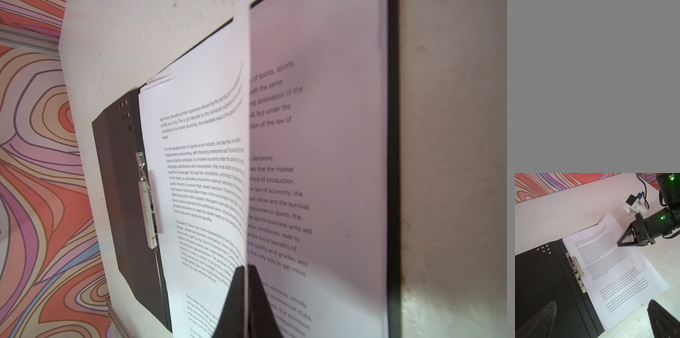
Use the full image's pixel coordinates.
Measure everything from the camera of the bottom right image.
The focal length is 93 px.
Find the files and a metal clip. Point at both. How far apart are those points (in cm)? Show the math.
Files: at (611, 273), depth ~ 30.7 cm
Metal clip: at (578, 268), depth ~ 28.3 cm
Offset across the image ~ 10.6 cm
Depth offset = 30.7 - 28.3 = 2.4 cm
Total distance = sqrt(offset across the image**2 + depth offset**2) = sqrt(10.6**2 + 2.4**2) = 10.9 cm
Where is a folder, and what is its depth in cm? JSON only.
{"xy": [518, 280], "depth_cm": 26.9}
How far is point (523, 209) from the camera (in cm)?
39.5
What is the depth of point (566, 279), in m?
0.28
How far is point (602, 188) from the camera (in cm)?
52.3
